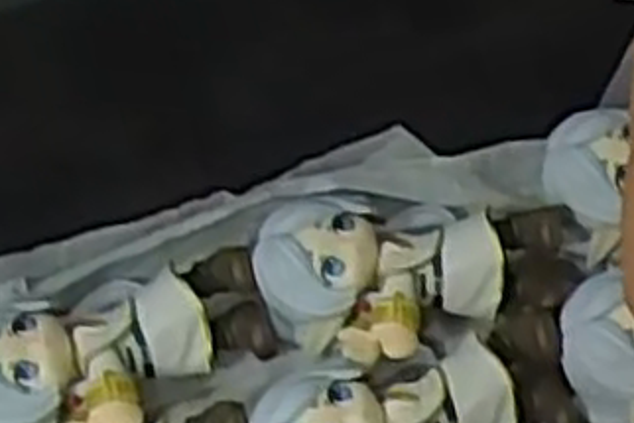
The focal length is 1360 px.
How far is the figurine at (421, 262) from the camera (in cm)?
28.2
